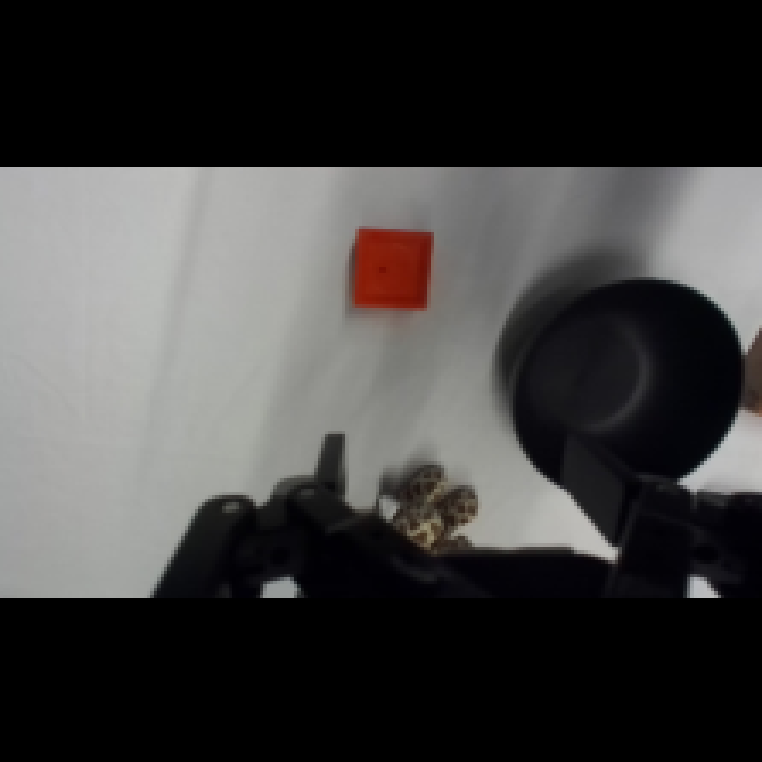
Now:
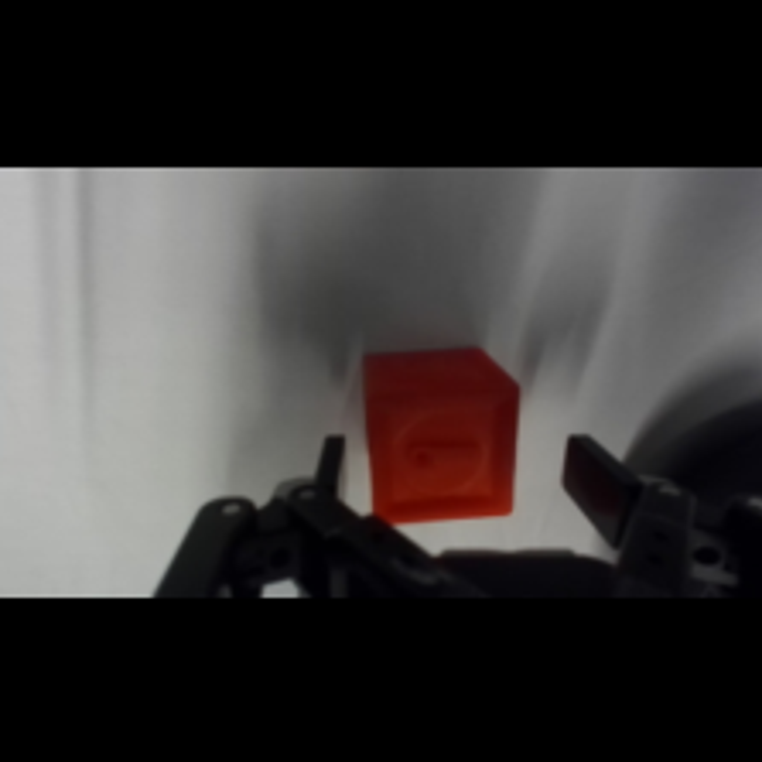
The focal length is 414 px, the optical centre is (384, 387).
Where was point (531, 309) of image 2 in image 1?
[456, 218]
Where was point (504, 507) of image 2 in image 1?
[421, 302]
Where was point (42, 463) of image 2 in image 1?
[174, 276]
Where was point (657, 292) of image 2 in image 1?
[525, 217]
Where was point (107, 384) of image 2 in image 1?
[222, 232]
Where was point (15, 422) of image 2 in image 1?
[166, 248]
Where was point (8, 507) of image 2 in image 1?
[147, 302]
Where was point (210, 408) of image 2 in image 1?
[275, 254]
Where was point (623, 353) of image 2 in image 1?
[506, 251]
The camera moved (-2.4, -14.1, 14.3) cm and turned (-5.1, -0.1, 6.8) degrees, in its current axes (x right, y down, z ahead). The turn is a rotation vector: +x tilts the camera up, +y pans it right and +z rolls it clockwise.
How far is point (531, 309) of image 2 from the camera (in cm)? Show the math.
Match in image 1: (456, 218)
Lens distortion: small
Corrected for the turn = (456, 218) rotated by (5.1, 0.1, -6.8) degrees = (436, 165)
Parallax in y = 165 - 309 = -144 px
Pixels from centre = 165 - 387 = -222 px
Depth = (focal length × move down - pixels from centre × move ahead) / parallax = (414 × (-14.1) - (-222) × 14.3) / (-144) = (-5837.4 - (-3174.6)) / (-144) = -2662.8 / (-144) = 18.5 cm
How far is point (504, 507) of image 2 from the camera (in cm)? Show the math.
Match in image 1: (421, 302)
Lens distortion: small
Corrected for the turn = (421, 302) rotated by (5.1, 0.1, -6.8) degrees = (410, 259)
Parallax in y = 259 - 507 = -248 px
Pixels from centre = 259 - 387 = -128 px
Depth = (focal length × move down - pixels from centre × move ahead) / parallax = (414 × (-14.1) - (-128) × 14.3) / (-248) = (-5837.4 - (-1830.4)) / (-248) = -4007 / (-248) = 16.2 cm
